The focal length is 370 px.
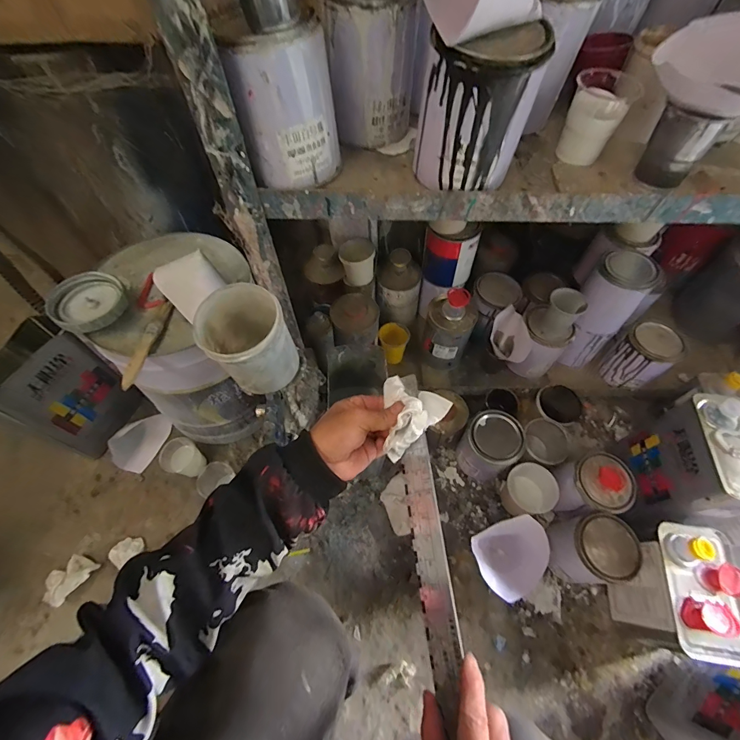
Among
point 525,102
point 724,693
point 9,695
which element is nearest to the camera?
point 9,695

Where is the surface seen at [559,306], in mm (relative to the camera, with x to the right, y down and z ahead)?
(361, -121, 705)

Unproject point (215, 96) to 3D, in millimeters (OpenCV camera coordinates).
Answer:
(-134, -237, 324)

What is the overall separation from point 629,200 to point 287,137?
0.370 meters

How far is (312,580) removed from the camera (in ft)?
2.283

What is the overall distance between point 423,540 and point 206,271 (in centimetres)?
45.0

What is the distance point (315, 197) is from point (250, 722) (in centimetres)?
48.6

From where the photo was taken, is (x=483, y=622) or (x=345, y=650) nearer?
(x=345, y=650)

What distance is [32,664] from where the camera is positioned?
0.265 m

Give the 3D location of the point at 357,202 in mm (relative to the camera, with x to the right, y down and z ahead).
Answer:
(-14, -187, 417)

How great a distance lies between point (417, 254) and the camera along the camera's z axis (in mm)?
836

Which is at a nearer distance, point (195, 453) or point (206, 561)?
point (206, 561)

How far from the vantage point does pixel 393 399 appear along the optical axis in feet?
1.279

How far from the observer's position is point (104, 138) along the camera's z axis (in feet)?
1.879

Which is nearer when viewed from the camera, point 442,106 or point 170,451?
point 442,106

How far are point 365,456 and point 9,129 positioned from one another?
0.688 metres

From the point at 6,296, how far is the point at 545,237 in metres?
1.611

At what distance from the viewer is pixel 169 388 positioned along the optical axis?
1.974 feet

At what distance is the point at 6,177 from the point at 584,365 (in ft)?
3.739

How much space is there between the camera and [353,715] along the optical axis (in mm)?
606

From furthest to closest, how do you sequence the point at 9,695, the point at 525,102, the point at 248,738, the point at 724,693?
1. the point at 724,693
2. the point at 525,102
3. the point at 248,738
4. the point at 9,695

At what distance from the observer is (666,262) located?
89.4cm

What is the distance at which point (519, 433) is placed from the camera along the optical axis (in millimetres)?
703
